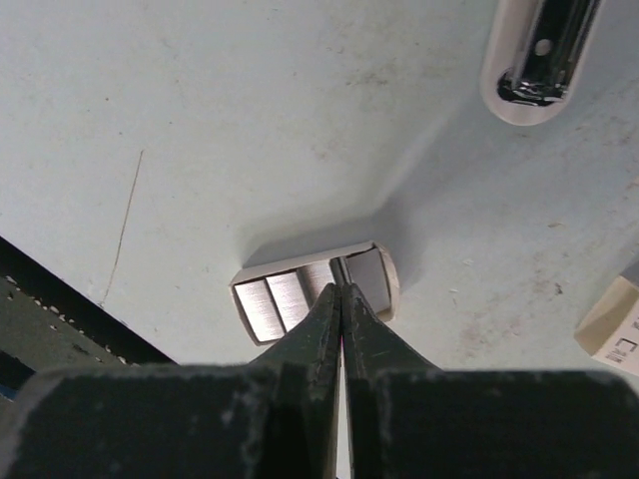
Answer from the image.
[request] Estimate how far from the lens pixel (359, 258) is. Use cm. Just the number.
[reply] 15.3
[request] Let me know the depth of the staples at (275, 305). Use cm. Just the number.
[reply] 16.0
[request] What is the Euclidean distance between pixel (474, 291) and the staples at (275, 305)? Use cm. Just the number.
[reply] 7.8
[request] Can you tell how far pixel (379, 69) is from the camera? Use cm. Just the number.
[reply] 13.7
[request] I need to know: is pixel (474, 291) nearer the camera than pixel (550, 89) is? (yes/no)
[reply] No.
